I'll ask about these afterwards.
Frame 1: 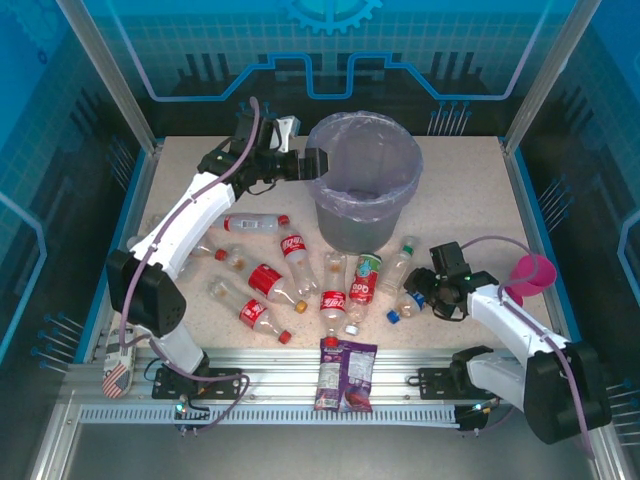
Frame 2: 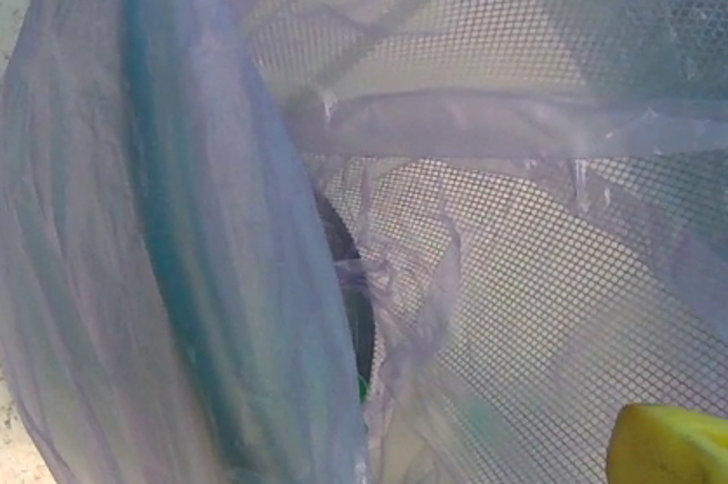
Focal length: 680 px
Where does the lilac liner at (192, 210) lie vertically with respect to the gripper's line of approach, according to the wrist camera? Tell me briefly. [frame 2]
Estimate: 3.3 cm up.
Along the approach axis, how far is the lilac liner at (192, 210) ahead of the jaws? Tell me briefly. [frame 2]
Approx. 0.6 cm.
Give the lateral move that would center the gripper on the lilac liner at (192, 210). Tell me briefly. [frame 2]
It's 1.2 cm to the left.
